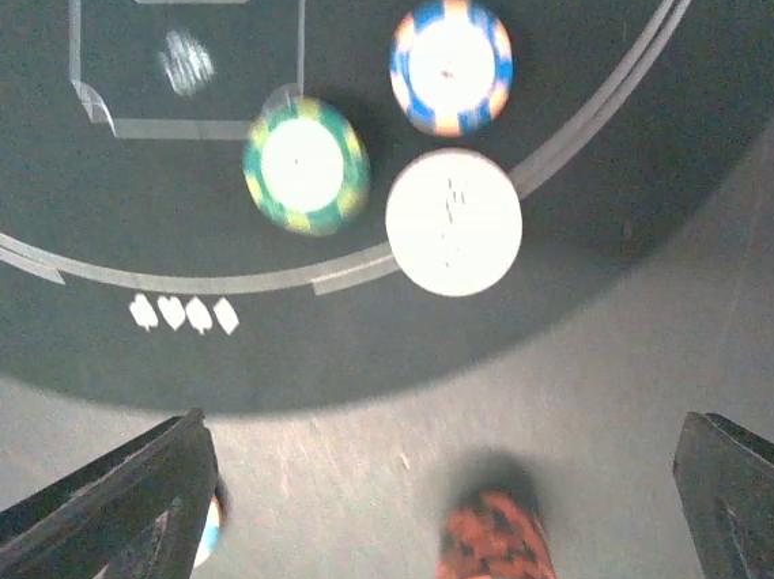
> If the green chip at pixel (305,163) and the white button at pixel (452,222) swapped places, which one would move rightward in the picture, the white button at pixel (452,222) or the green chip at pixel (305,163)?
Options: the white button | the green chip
the green chip
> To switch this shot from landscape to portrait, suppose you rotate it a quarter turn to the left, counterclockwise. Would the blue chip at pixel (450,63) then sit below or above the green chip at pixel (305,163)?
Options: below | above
above
